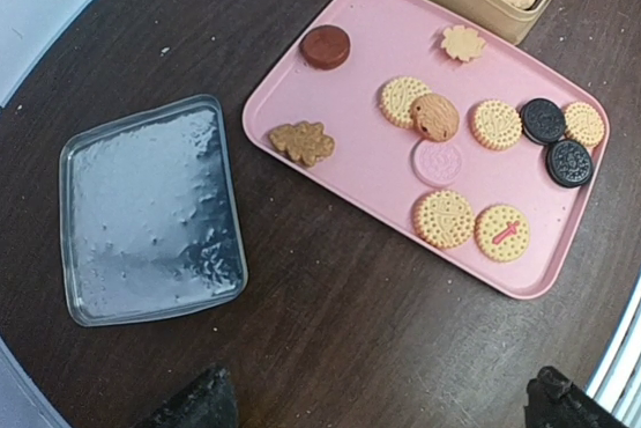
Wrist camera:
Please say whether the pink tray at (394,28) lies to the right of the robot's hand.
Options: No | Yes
Yes
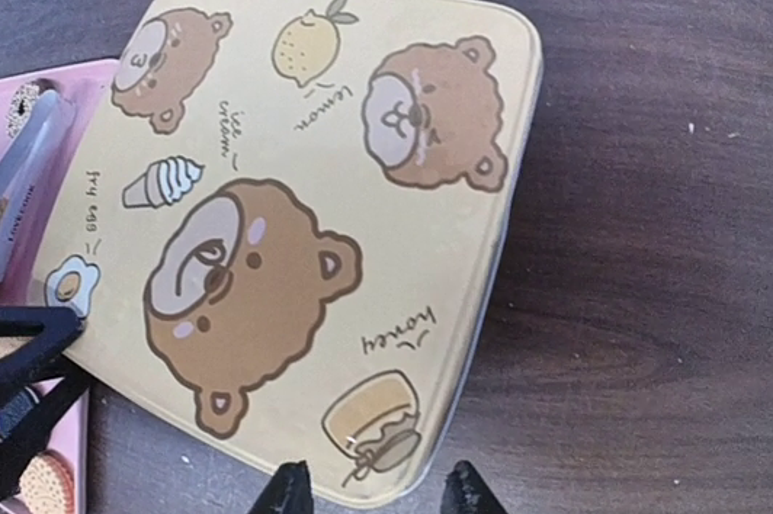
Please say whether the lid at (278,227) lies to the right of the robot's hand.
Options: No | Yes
No
